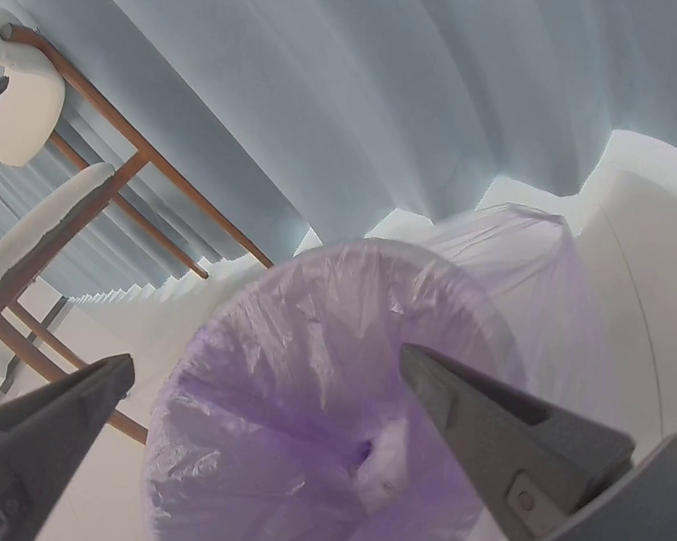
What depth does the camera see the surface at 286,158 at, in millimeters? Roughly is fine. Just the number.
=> 424
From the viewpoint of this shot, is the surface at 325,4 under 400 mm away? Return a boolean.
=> true
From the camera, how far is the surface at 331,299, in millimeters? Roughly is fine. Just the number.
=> 201
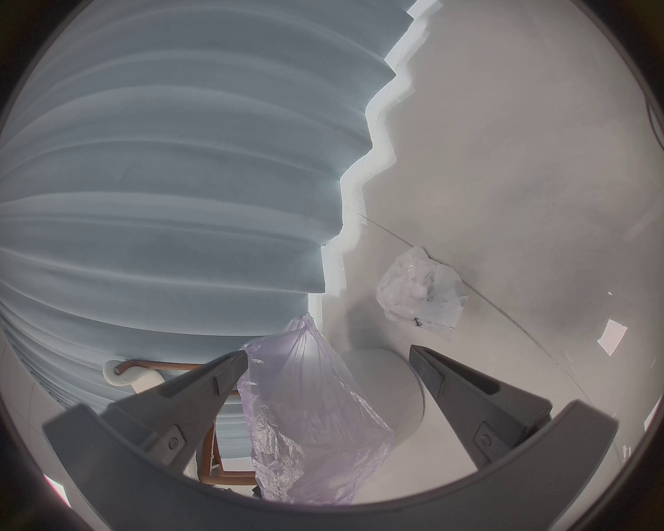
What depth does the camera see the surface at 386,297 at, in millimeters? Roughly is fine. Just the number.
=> 234
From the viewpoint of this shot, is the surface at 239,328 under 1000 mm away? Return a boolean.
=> true
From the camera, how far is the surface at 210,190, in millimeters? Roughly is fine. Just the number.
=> 283
